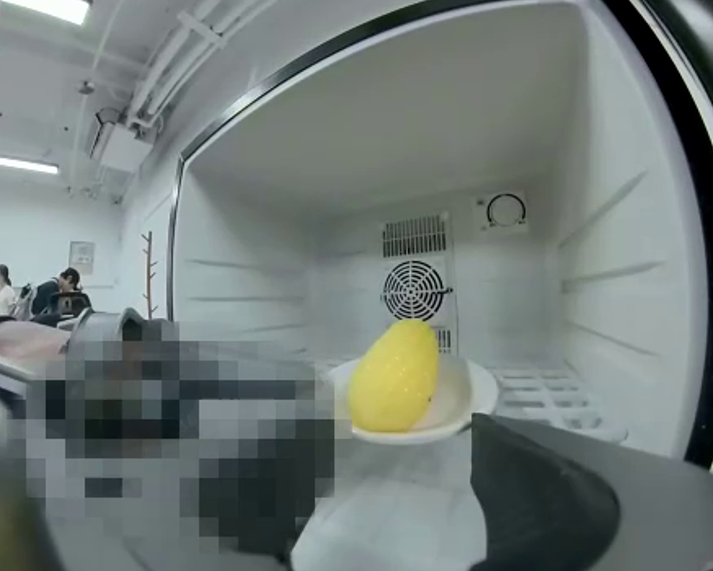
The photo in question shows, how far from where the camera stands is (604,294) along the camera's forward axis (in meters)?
0.108

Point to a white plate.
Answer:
(478, 392)

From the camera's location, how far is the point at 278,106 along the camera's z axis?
0.167 m

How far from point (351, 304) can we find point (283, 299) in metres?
0.097

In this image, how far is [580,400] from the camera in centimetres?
11.5

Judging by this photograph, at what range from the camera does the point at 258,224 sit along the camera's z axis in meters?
0.314

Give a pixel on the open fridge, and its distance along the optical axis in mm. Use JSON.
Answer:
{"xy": [619, 281], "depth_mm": 89}

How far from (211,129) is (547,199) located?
13.72 inches

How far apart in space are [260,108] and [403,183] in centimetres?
17.6

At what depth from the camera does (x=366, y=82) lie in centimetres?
14.1

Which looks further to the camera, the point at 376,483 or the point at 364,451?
the point at 364,451

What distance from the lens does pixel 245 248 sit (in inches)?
11.79

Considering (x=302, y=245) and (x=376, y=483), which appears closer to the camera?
(x=376, y=483)

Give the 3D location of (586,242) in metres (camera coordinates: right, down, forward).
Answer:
(0.162, -0.033, 0.129)

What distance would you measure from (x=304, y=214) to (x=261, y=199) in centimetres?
7.9

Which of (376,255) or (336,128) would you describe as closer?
(336,128)

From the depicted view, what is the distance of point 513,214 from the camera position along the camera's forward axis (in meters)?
0.242

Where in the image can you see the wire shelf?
(552,397)

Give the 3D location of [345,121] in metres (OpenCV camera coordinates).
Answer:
(-0.013, -0.133, 0.182)

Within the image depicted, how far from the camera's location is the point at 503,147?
18.6cm
